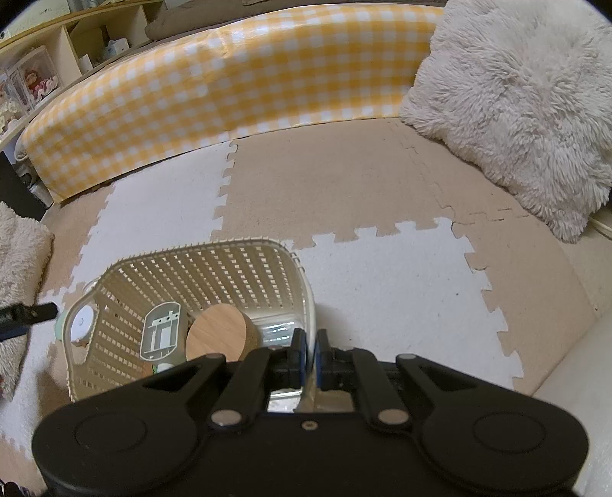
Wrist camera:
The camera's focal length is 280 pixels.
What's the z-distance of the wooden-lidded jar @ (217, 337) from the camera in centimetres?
21.8

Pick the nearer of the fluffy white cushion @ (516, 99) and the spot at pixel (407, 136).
fluffy white cushion @ (516, 99)

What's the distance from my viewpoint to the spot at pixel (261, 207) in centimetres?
35.8

